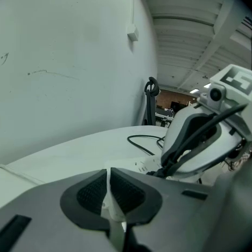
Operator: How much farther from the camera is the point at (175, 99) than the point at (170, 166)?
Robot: 3966 millimeters farther.
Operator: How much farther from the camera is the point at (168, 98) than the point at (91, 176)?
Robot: 4123 millimeters farther.
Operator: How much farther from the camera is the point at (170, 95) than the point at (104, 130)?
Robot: 3741 millimeters farther.
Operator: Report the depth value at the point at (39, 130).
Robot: Roughly 128 millimeters from the viewpoint.
